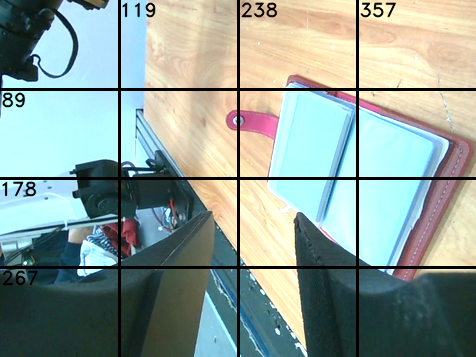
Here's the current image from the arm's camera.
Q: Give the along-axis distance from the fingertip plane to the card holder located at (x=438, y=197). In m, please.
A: 0.020 m
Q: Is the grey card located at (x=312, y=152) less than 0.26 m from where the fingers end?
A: yes
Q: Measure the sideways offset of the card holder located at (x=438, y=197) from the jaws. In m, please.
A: right 0.099 m
